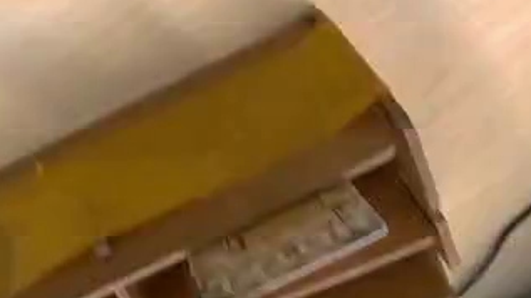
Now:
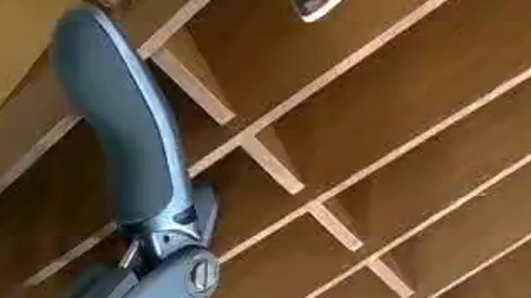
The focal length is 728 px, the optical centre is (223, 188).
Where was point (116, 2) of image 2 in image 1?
[103, 255]
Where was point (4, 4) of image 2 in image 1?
[31, 232]
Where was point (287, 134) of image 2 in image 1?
out of view
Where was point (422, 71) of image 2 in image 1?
out of view
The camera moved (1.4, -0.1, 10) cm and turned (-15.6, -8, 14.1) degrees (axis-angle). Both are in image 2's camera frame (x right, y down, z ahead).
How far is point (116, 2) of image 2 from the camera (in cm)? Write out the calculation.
Same point in image 1: (103, 255)
Lens distortion: small
With the camera's turn undone = (103, 255) rotated by (15.6, 8, -14.1) degrees = (200, 72)
Shift in x = 200 − 116 = 84 px
Pixels from centre = 200 − 223 = -23 px
Depth = (focal length × move right − pixels from centre × move ahead) / shift = (728 × 1.4 − (-23) × 10) / 84 = (1019.2 − (-230)) / 84 = 1249.2 / 84 = 14.9 cm
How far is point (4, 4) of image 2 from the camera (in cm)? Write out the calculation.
Same point in image 1: (31, 232)
Lens distortion: small
With the camera's turn undone = (31, 232) rotated by (15.6, 8, -14.1) degrees = (126, 68)
Shift in x = 126 − 4 = 122 px
Pixels from centre = 126 − 223 = -97 px
Depth = (focal length × move right − pixels from centre × move ahead) / shift = (728 × 1.4 − (-97) × 10) / 122 = (1019.2 − (-970)) / 122 = 1989.2 / 122 = 16.3 cm
